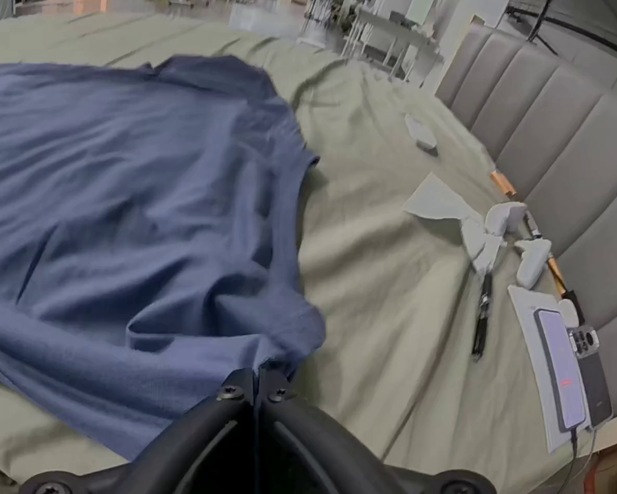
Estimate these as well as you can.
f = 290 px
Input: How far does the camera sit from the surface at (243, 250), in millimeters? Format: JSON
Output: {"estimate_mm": 201}
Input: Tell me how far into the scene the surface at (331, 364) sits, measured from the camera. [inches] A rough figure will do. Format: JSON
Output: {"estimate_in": 7}
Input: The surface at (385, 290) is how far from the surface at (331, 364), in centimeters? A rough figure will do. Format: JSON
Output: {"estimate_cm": 9}
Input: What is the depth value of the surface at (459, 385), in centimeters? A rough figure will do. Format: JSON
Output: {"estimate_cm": 21}
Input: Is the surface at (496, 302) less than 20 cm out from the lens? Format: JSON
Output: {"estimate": false}
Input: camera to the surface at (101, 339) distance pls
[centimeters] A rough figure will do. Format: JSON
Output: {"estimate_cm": 13}
